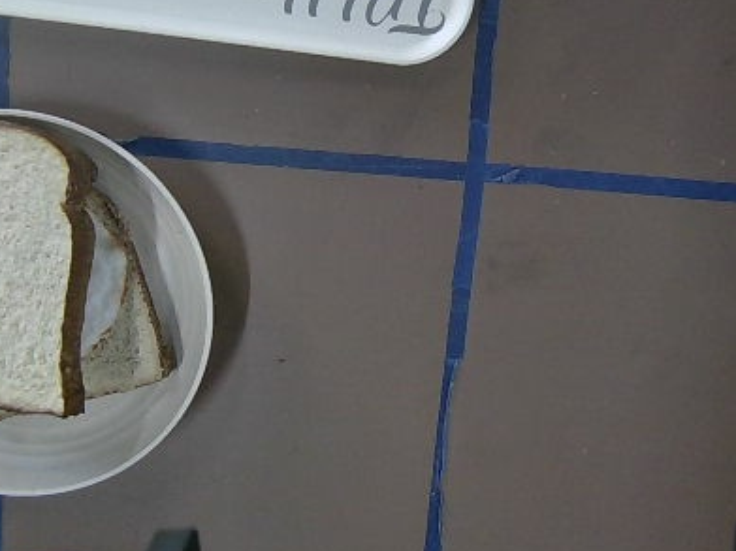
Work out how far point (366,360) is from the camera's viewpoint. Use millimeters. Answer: 472mm.
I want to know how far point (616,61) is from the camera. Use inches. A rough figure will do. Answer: 17in.
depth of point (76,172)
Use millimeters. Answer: 425mm.
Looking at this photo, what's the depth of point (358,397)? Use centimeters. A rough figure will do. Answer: 48cm.
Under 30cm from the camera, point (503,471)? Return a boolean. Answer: False
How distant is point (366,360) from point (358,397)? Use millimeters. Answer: 21mm.
